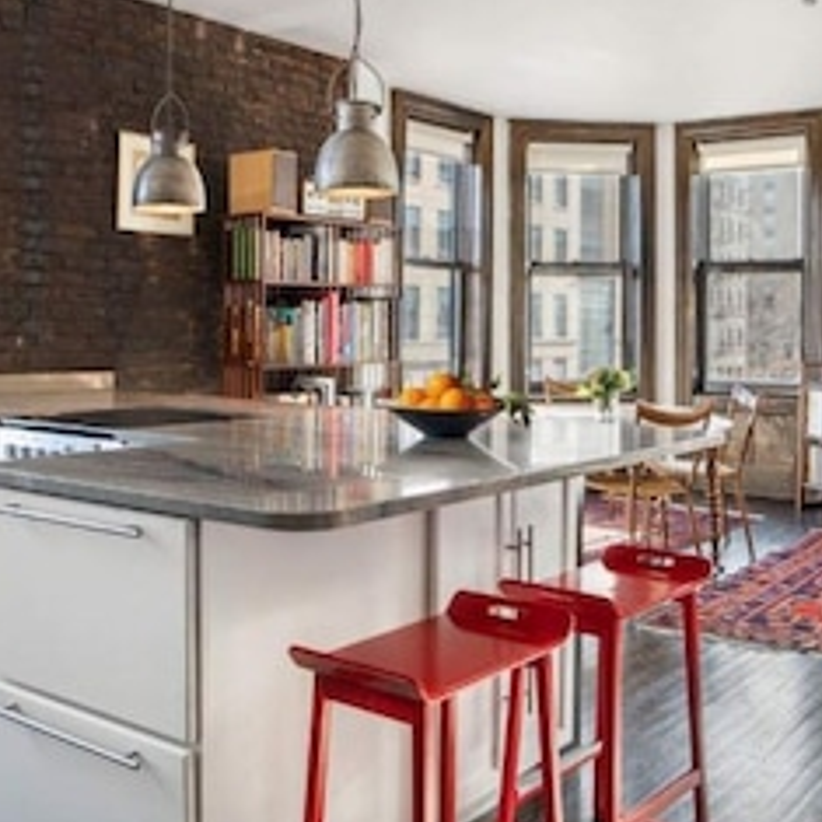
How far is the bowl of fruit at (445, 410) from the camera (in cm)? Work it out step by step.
Edge pixels: (388, 406), (503, 406)
Physical span ~ 27.7 cm
Span in pixels = 503 - 388 = 115 px
Focal length ~ 1090 px
Depth = focal length * physical span / span in pixels = 1090 * 27.7 / 115 = 262.5 cm
